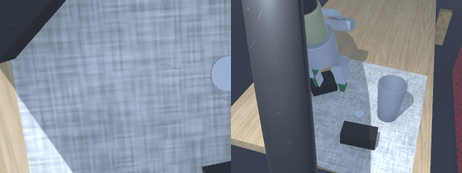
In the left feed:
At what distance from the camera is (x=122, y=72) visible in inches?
8.10

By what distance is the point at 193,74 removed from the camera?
20.6 cm

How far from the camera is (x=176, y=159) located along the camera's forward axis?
0.22m

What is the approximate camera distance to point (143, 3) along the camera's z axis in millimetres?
198
